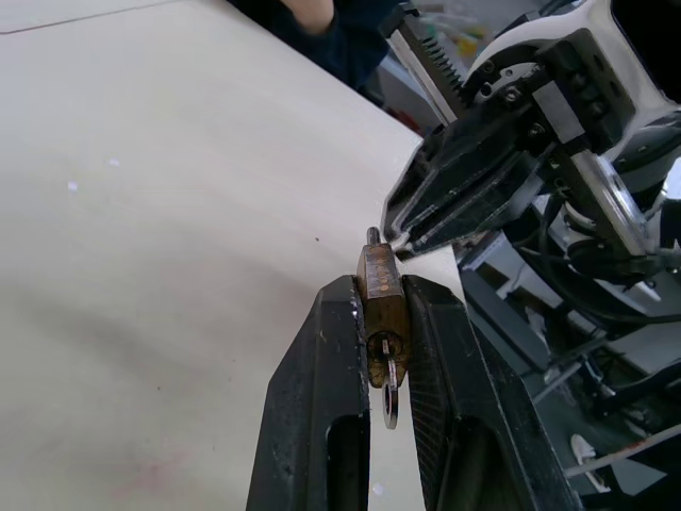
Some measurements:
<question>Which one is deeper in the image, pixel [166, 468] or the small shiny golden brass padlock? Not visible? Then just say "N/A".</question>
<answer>pixel [166, 468]</answer>
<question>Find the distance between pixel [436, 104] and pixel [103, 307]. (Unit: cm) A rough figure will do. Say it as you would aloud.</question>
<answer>fifteen centimetres</answer>
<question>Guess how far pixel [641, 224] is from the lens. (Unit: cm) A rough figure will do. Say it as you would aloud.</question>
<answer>fourteen centimetres</answer>
